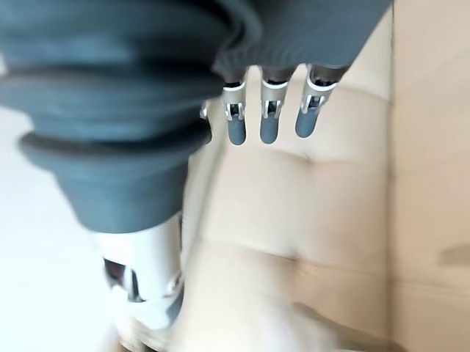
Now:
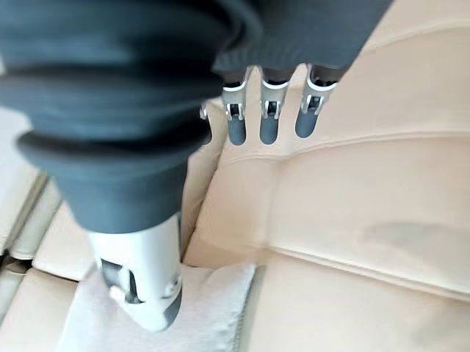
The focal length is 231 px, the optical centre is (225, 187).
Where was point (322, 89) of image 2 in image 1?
on the gripper
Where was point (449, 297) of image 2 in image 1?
out of view
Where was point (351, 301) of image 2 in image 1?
out of view
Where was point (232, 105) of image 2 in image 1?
on the gripper
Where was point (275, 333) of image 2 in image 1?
out of view
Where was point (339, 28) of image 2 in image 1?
on the gripper
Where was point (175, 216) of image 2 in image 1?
on the gripper
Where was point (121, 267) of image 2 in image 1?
on the gripper
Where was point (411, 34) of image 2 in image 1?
out of view
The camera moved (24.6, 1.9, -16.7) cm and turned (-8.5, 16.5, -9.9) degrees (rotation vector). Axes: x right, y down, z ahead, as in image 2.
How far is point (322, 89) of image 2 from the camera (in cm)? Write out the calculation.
In image 1: it moves with the camera, so can't triangulate
Depth ≈ 12.9 cm
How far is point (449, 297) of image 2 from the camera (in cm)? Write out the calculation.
In image 1: out of view, so can't triangulate
Depth ≈ 23.8 cm
